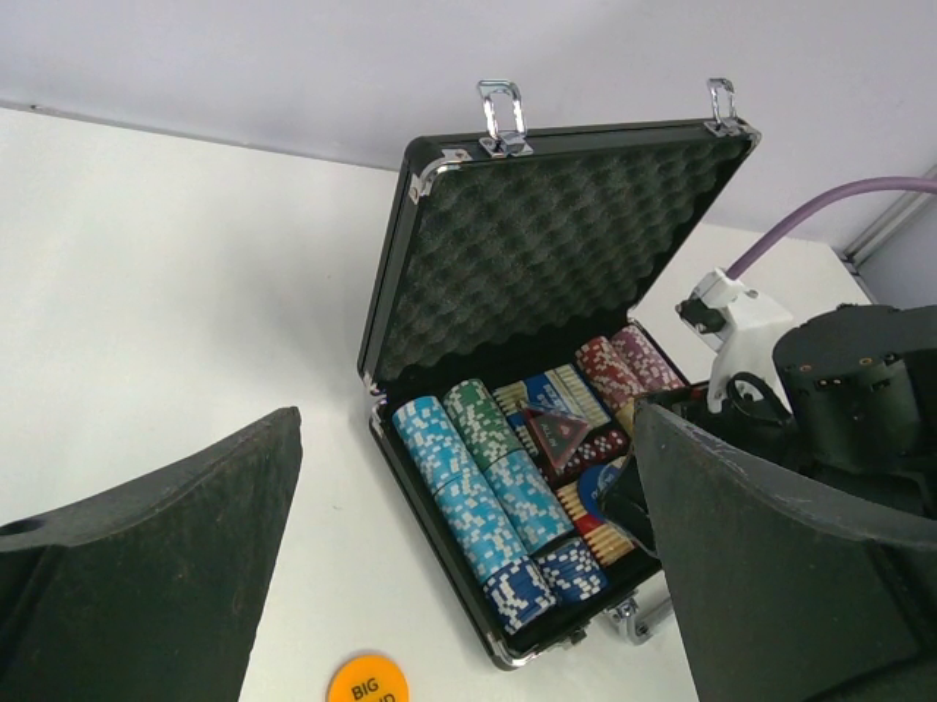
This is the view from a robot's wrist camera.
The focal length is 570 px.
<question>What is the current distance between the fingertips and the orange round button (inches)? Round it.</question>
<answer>11</answer>
